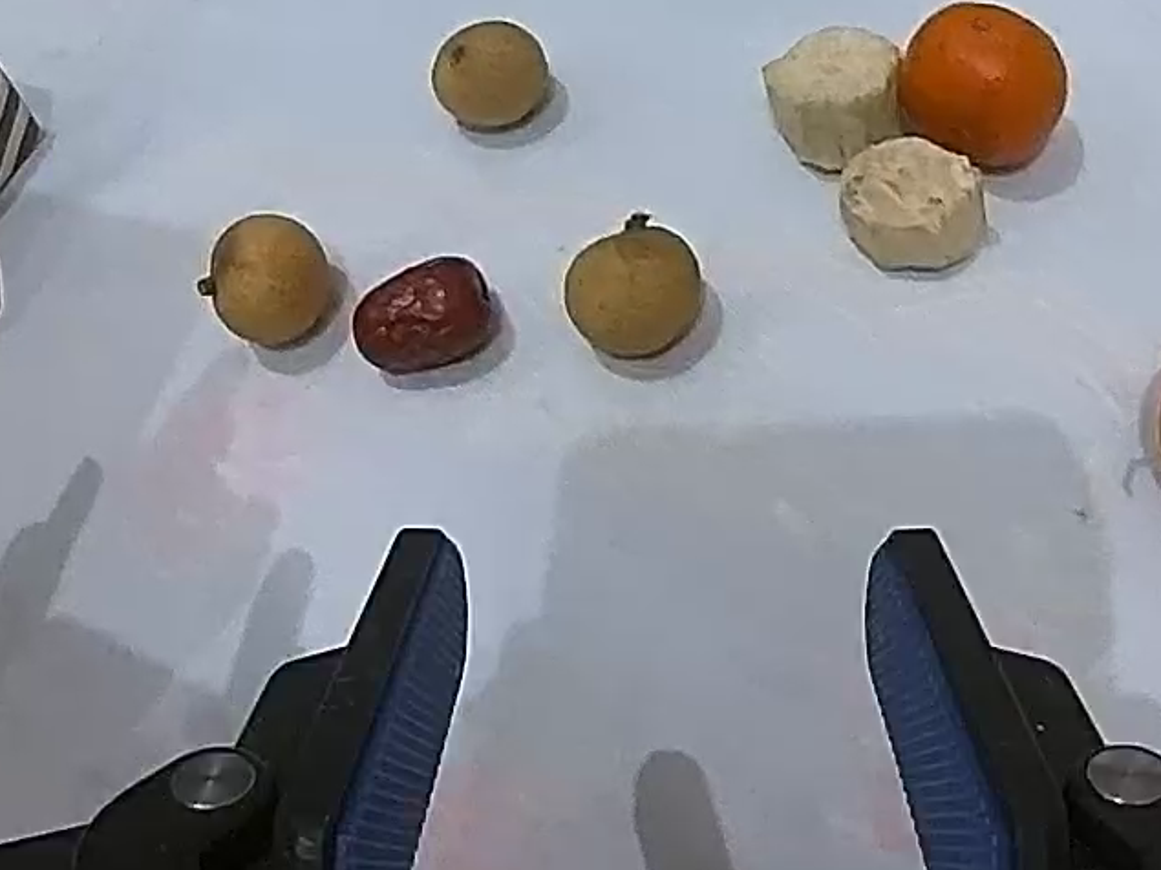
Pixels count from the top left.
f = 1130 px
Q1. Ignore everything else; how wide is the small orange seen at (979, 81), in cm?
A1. Something like 3 cm.

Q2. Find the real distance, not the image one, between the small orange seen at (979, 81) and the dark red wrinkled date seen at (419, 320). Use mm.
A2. Just about 115 mm.

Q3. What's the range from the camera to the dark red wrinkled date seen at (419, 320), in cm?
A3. 21 cm, roughly.

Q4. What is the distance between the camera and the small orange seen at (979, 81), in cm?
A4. Roughly 21 cm.

